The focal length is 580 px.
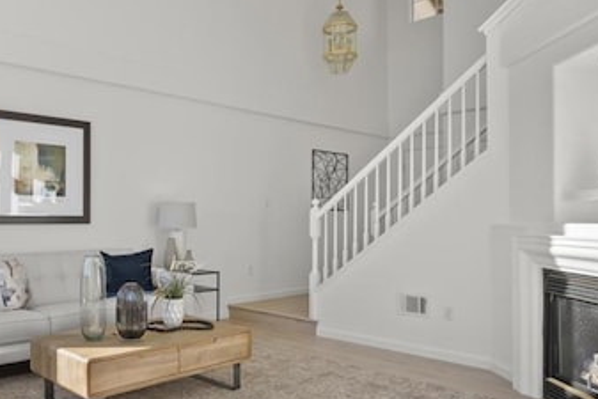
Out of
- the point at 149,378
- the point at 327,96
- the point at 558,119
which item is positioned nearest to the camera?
the point at 149,378

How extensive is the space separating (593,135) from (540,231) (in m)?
0.70

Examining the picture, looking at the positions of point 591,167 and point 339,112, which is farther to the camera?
point 339,112

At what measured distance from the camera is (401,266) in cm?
543

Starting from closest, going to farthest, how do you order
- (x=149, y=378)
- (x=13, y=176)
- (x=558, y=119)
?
(x=149, y=378)
(x=558, y=119)
(x=13, y=176)

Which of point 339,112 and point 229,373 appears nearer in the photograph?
point 229,373

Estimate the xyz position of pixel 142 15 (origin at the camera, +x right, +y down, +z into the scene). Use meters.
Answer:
(-1.66, -1.95, 6.07)

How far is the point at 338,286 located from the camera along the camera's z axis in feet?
19.2

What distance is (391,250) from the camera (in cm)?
549

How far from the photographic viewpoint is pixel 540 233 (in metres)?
4.14

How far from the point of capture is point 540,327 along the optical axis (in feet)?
13.7

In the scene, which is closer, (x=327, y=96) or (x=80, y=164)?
(x=80, y=164)

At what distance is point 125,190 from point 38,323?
6.78 feet

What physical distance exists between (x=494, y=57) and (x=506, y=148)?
73 centimetres

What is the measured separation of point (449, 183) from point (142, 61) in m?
3.32

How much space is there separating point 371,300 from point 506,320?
51.0 inches

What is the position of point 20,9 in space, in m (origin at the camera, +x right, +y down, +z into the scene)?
(-2.51, -1.71, 5.02)

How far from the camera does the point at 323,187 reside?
8428 millimetres

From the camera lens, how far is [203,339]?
3.65 m

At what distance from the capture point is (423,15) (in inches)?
369

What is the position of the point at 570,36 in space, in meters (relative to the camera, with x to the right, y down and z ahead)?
(1.64, -0.99, 3.94)

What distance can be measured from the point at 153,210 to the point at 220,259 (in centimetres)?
117

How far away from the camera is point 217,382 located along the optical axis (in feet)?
13.4
